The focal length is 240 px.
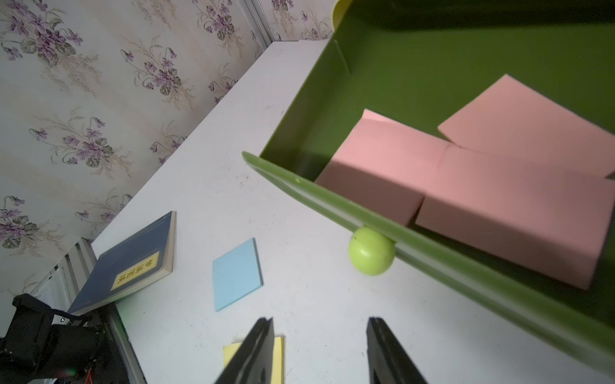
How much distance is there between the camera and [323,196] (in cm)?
10.8

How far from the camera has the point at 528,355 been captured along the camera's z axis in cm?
19.4

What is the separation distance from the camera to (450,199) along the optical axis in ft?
0.451

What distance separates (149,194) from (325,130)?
0.545m

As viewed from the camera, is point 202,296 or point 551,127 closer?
point 551,127

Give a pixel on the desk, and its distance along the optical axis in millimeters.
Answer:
(231,177), 480 millimeters

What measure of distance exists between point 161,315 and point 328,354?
0.281 m

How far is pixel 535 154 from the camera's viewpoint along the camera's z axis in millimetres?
126

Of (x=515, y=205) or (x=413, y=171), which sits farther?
(x=413, y=171)

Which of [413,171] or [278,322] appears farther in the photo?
[278,322]

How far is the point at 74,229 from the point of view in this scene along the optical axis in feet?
1.891

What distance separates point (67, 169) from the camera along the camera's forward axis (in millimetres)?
538

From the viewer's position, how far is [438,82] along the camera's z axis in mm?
168

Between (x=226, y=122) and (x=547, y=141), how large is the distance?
0.595 metres

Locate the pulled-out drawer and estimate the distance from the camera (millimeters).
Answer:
(339, 206), 104 millimeters

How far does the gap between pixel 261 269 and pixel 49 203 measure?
1.769ft

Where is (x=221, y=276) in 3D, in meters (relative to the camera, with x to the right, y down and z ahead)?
(-0.130, 0.121, 0.363)

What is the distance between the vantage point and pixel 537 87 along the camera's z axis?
0.448 feet

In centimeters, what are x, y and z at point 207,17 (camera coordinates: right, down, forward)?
(-26.4, -43.1, 64.0)
